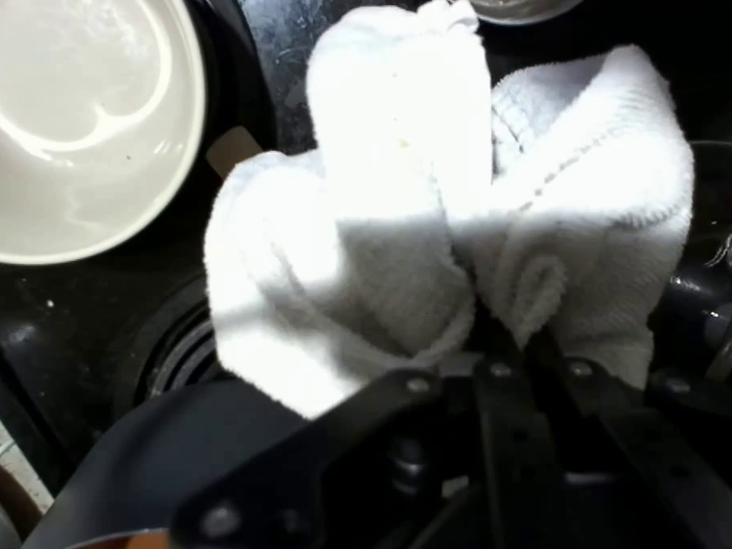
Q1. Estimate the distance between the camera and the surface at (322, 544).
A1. 0.087m

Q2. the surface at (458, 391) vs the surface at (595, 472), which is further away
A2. The surface at (458, 391)

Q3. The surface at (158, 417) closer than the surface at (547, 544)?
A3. No

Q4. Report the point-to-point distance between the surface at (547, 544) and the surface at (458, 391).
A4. 0.056m

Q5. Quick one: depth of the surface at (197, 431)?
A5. 0.301m

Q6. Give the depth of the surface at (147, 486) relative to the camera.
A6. 0.264m

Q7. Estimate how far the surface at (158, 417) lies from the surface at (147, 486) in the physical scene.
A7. 0.065m

